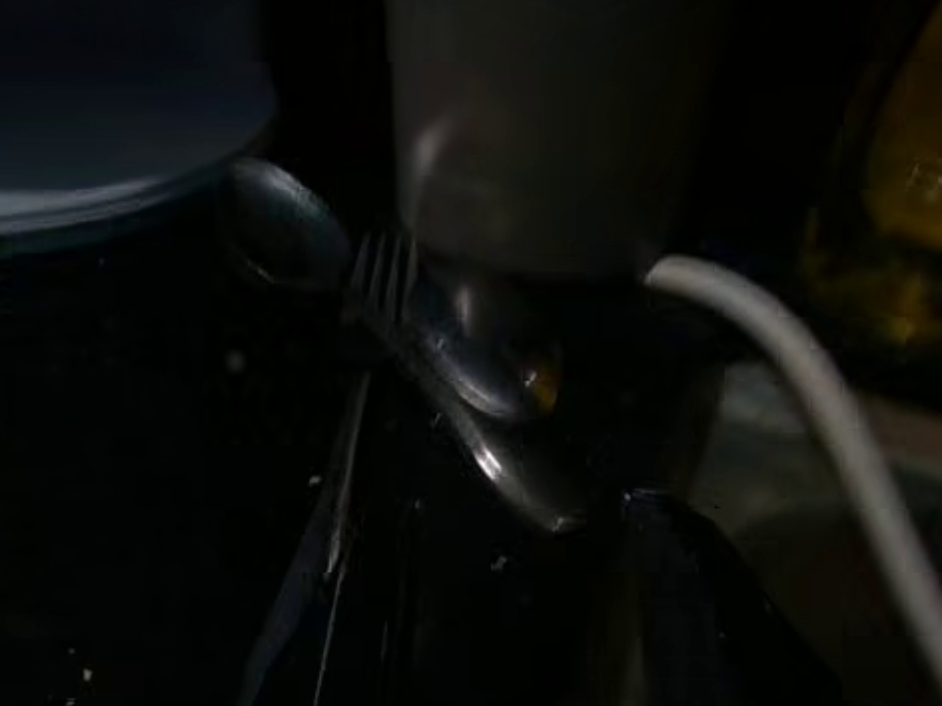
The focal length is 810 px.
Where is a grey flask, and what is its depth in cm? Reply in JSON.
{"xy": [549, 82], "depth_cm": 24.2}
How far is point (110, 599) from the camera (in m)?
0.166
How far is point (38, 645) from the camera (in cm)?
15.6
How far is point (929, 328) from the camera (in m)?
0.269
